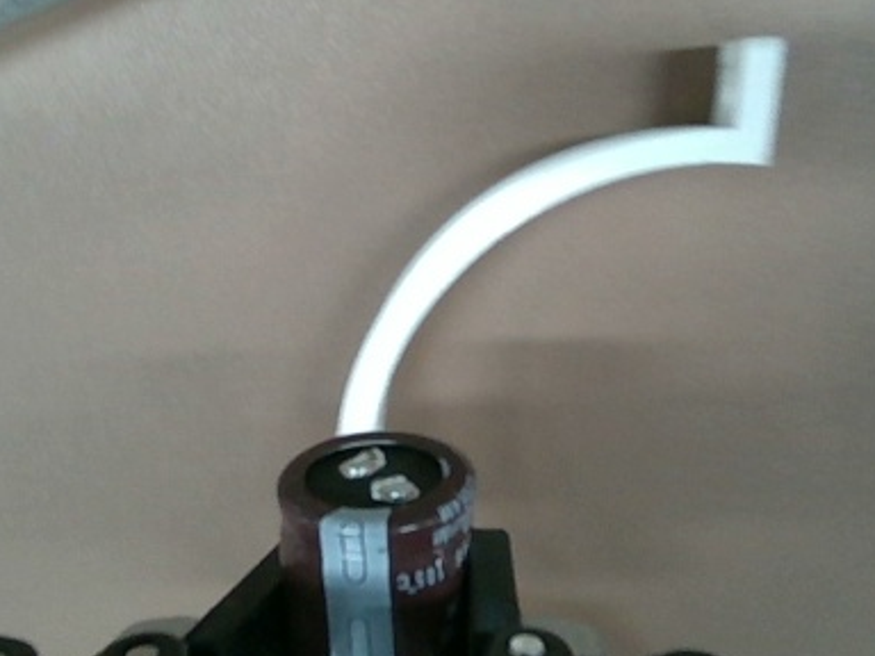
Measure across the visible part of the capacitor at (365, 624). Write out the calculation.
Real size ≈ 2.6 cm
Edges: (290, 624), (459, 624)
Size in pixels = 459 − 290 = 169 px
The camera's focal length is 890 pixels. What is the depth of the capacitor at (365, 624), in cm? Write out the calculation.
Distance = focal length × real size / size in pixels = 890 × 2.6 / 169 = 13.7 cm
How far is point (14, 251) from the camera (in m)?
0.220
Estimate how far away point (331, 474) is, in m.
0.139
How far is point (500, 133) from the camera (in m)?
0.205
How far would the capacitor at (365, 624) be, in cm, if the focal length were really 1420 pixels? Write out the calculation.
Distance = focal length × real size / size in pixels = 1420 × 2.6 / 169 = 21.8 cm
